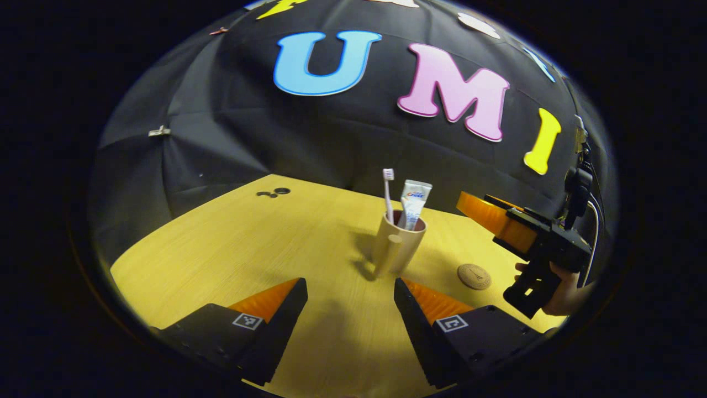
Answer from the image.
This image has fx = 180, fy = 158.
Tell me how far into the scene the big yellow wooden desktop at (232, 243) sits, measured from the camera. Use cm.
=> 26.1 cm.
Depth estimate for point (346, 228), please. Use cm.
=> 39.0 cm.
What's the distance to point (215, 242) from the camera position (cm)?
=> 24.8 cm.
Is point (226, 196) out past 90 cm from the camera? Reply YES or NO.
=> NO.
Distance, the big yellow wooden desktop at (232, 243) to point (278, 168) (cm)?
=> 41.9 cm.
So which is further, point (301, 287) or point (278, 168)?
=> Point (278, 168).
